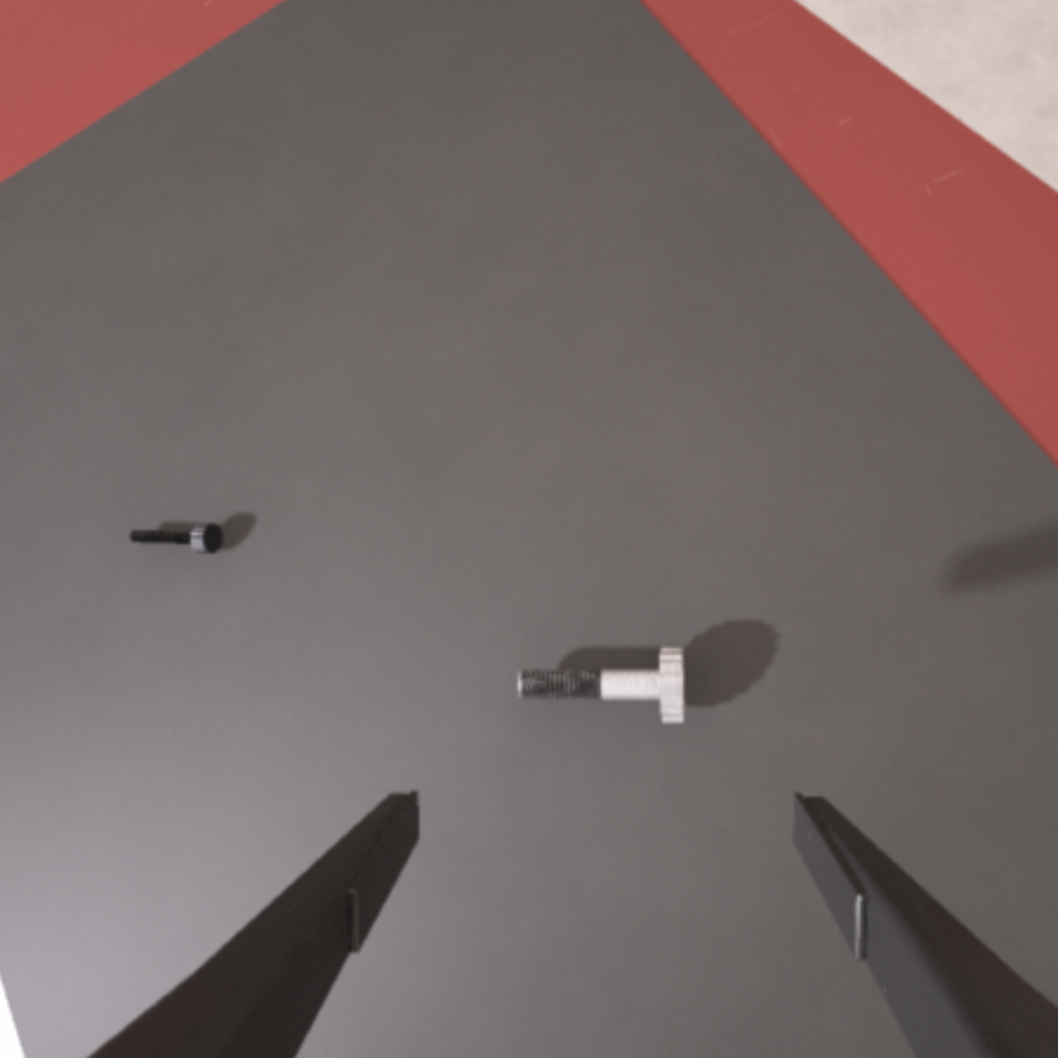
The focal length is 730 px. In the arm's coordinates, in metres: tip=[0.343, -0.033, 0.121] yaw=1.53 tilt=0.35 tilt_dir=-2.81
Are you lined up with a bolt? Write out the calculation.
Bolt: at (616, 684)
Spot straight below the gripper: (643, 781)
Error right in the picture ~ -0.007 m
Error up in the picture ~ 0.030 m
Picture right, in the arm's axes = (cos(yaw), sin(yaw)) = (cos(1.53), sin(1.53)) = (0.041, 0.999)
Picture up, in the arm's axes = (-sin(yaw), cos(yaw)) = (-0.999, 0.041)
Move = error right * picture right + error up * picture up = -0.007 * (0.041, 0.999) + 0.030 * (-0.999, 0.041) = (-0.030, -0.006) m
Target = tip + move = (0.343, -0.033) + (-0.030, -0.006) = (0.313, -0.039) m
Distance to move = sqrt((-0.030)**2 + (-0.006)**2) = 0.031 m
Lined up (within 0.02 m)? 0.031 >= 0.02, so no
